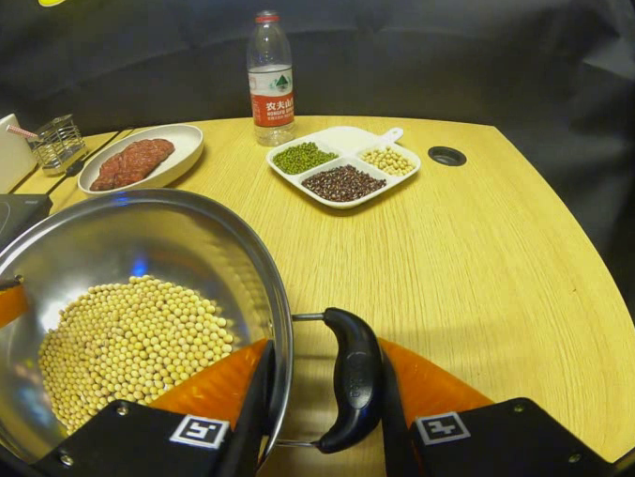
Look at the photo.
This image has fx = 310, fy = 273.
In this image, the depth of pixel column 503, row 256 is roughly 23.9 centimetres.
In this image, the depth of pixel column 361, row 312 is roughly 21.2 centimetres.
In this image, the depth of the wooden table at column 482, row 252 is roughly 24.5 centimetres.
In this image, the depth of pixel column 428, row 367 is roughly 11.0 centimetres.
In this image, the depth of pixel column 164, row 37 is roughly 37.5 centimetres.
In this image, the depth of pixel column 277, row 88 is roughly 35.2 centimetres.
